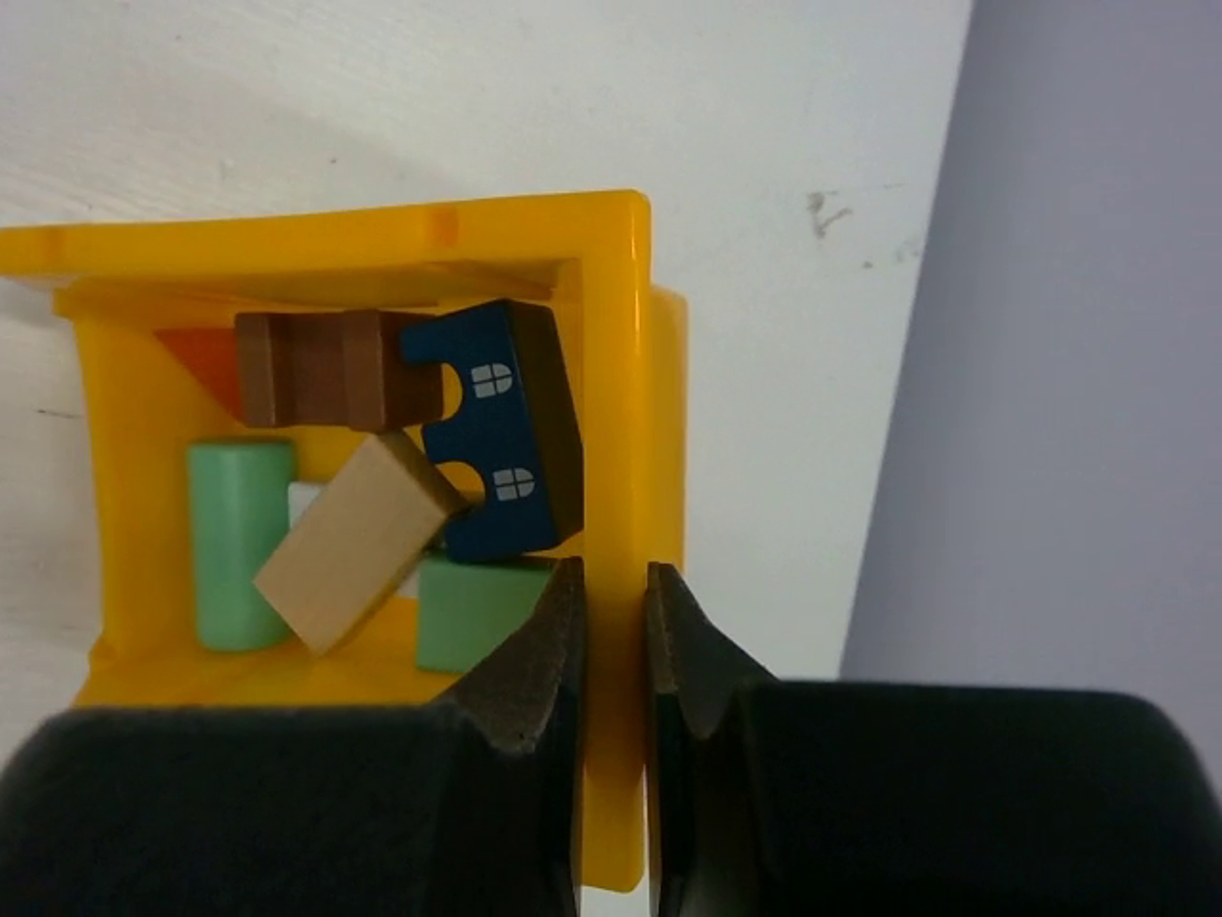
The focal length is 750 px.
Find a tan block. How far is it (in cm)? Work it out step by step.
Location: (358, 539)
Opposite edges: (313, 503), (400, 577)
Size in the image = sqrt((400 - 313)^2 + (577 - 503)^2) = 114 px
Physical size: about 3.0 cm
Depth = focal length * physical size / size in the image = 750 * 3.0 / 114 = 19.7 cm
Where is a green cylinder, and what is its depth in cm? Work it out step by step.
Location: (239, 476)
Opposite edges: (241, 440), (241, 650)
Size in the image = 650 - 440 = 210 px
Physical size: about 5.7 cm
Depth = focal length * physical size / size in the image = 750 * 5.7 / 210 = 20.4 cm
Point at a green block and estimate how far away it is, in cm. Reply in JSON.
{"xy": [472, 602], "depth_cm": 18.2}
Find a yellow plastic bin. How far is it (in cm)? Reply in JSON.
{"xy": [569, 253], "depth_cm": 12.2}
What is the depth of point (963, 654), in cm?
43.2
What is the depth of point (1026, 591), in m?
0.417
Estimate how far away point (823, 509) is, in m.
0.411
